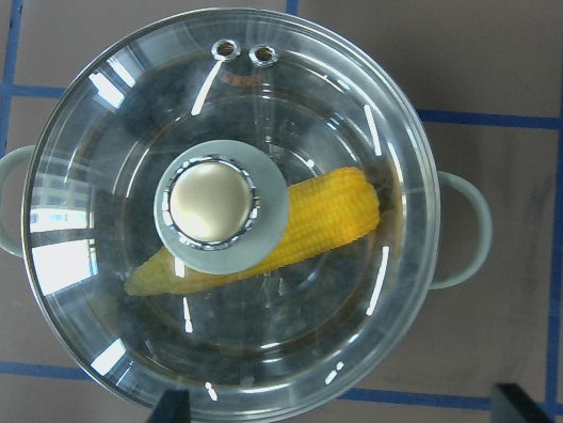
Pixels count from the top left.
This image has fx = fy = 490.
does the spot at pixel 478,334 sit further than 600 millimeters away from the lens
No.
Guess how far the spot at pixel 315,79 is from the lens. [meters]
0.315 meters.
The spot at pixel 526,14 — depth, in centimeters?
41.2 centimeters.
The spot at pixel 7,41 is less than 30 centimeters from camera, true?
No.
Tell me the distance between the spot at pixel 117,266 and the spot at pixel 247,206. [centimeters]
14.0 centimeters.
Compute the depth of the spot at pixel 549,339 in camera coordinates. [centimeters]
39.7 centimeters.
